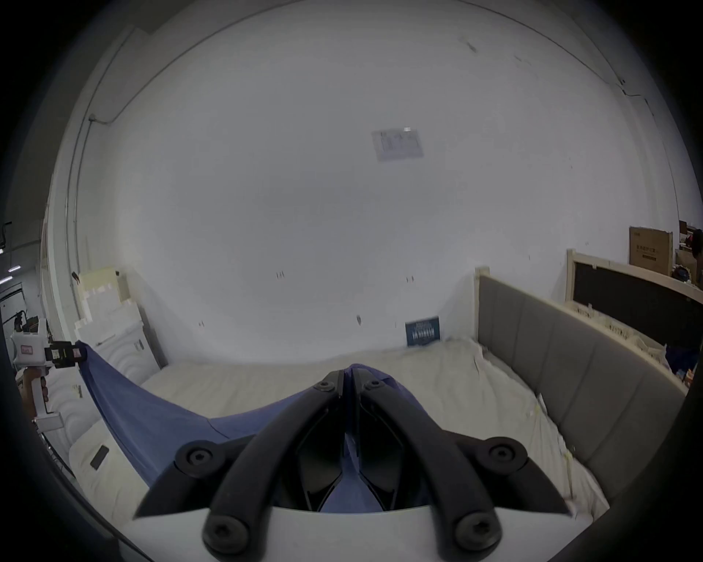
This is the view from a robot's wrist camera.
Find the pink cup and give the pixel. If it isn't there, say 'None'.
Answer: None
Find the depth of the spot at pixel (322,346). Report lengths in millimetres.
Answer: Around 1044 mm
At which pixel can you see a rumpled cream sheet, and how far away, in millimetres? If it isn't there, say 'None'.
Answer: (449,380), 654 mm
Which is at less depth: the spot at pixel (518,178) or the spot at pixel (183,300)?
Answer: The spot at pixel (518,178)
